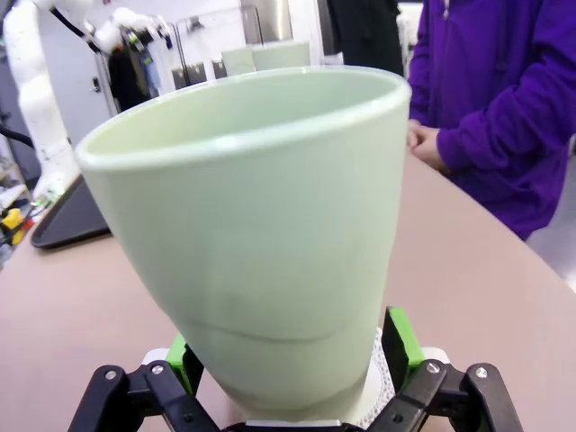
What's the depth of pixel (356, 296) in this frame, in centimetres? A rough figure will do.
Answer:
The depth of pixel (356, 296) is 7 cm.
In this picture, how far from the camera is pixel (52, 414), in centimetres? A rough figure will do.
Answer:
In camera coordinates, pixel (52, 414) has a depth of 15 cm.
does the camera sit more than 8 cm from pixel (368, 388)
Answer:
Yes.
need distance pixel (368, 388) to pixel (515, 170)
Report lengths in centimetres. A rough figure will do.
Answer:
Between pixel (368, 388) and pixel (515, 170), the distance is 47 cm.
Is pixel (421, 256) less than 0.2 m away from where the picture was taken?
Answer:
No.
